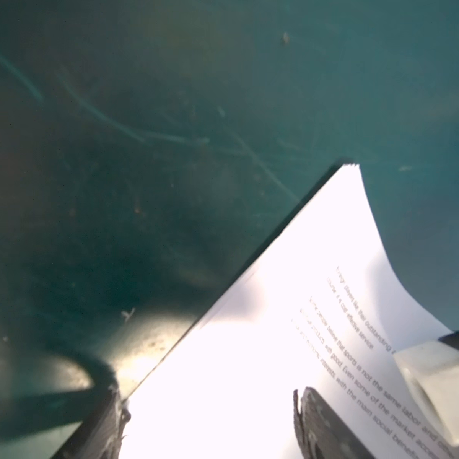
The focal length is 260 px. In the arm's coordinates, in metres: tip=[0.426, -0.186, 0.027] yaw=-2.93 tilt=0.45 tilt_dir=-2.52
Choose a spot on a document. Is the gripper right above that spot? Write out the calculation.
Document: at (311, 322)
Spot straight below the gripper: (198, 372)
Error right in the picture ≈ 0.058 m
Error up in the picture ≈ 0.008 m
Picture right, in the arm's axes = (cos(yaw), sin(yaw)) = (cos(-2.93), sin(-2.93)) = (-0.978, -0.210)
Picture up, in the arm's axes = (-sin(yaw), cos(yaw)) = (0.210, -0.978)
Move = error right · picture right + error up · picture up = 0.058 · (-0.978, -0.210) + 0.008 · (0.210, -0.978) = (-0.055, -0.020) m
Goal = tip + move = (0.426, -0.186) + (-0.055, -0.020) = (0.371, -0.206) m
Distance to move = √((-0.055)² + (-0.020)²) = 0.059 m
Lined up (within 0.02 m)? 0.059 ≥ 0.02, so no
